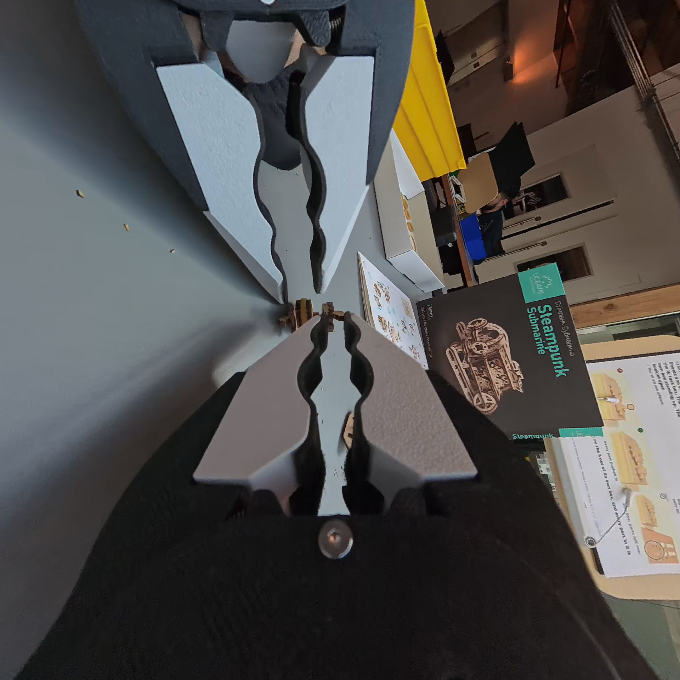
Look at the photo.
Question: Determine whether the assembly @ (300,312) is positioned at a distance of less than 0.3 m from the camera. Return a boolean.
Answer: true

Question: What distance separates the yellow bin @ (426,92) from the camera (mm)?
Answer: About 350 mm from the camera.

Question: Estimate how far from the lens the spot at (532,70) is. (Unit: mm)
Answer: I'd estimate 4997 mm.

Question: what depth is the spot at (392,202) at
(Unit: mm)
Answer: About 350 mm from the camera.

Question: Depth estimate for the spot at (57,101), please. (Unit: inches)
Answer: It's 3.7 in away.

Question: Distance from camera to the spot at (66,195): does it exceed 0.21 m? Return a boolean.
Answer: false

